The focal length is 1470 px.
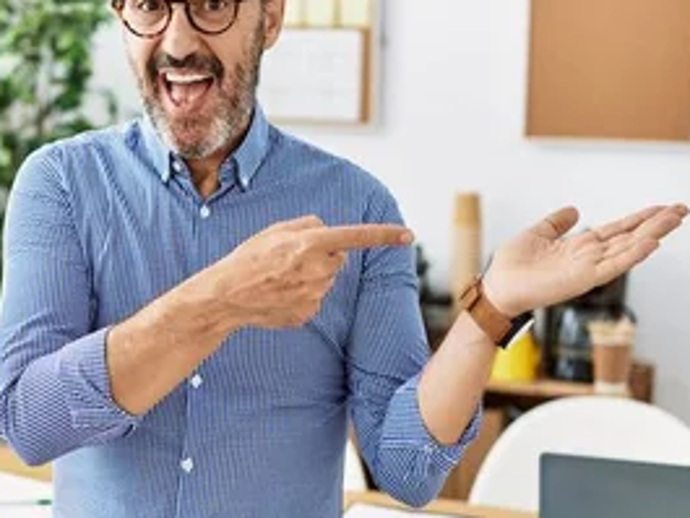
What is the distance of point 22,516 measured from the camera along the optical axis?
233 centimetres

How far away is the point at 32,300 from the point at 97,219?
126 millimetres

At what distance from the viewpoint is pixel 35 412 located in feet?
4.86

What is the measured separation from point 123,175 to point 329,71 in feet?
7.84

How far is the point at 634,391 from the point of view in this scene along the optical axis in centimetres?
374

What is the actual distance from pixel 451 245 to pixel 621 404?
4.09ft

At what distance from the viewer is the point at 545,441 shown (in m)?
2.77

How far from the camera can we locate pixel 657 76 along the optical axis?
376cm

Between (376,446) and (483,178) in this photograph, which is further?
(483,178)

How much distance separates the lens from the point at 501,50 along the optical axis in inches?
154

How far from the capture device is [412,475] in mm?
1614

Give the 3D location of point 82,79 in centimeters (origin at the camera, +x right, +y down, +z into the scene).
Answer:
(-66, -45, 368)

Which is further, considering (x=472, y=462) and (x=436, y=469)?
(x=472, y=462)

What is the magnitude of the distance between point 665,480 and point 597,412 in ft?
2.54

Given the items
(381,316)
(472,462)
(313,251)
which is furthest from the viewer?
(472,462)

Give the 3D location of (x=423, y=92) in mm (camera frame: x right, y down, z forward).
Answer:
(204, -441, 3988)

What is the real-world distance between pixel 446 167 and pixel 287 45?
545 millimetres

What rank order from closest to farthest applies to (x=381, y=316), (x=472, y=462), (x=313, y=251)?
(x=313, y=251) < (x=381, y=316) < (x=472, y=462)

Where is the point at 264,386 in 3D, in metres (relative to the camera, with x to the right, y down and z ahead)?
(-0.09, 0.14, 1.62)

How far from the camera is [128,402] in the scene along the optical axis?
57.0 inches

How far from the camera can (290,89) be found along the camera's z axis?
160 inches

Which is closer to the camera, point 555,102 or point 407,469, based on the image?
point 407,469

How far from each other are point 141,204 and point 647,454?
138 cm
